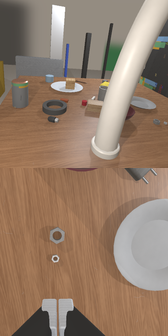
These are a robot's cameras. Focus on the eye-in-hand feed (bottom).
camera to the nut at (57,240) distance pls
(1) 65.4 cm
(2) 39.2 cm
(2)

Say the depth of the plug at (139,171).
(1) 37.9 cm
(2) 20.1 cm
(1)

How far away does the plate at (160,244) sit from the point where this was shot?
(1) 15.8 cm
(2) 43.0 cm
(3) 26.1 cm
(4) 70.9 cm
(2)

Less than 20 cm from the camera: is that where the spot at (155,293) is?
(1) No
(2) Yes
(1)

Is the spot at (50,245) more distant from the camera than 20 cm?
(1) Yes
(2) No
(1)

